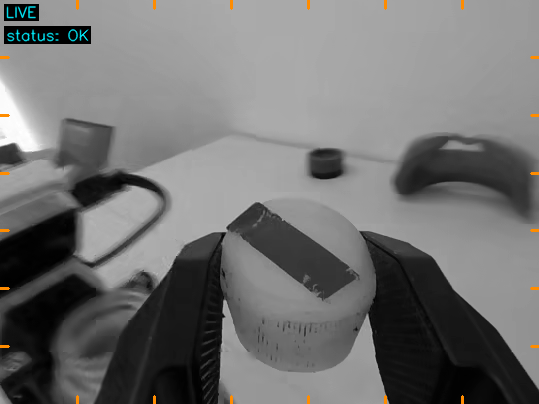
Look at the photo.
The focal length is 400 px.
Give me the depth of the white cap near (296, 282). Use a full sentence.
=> Along the camera's viewing axis, the white cap near (296, 282) is 8.0 cm out.
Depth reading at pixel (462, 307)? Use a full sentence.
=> The z-distance from the camera to pixel (462, 307) is 6.6 cm.
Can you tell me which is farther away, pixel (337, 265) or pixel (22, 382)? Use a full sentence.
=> Comparing how far pixel (337, 265) and pixel (22, 382) are from the camera, the farther is pixel (22, 382).
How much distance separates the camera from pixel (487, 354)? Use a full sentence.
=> Pixel (487, 354) sits 6.0 cm from the camera.
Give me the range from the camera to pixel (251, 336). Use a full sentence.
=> Pixel (251, 336) appears at a camera distance of 8.7 cm.
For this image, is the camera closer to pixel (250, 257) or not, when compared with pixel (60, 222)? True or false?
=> true
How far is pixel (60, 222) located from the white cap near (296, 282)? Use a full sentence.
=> The straight-line distance between pixel (60, 222) and the white cap near (296, 282) is 12.2 cm.
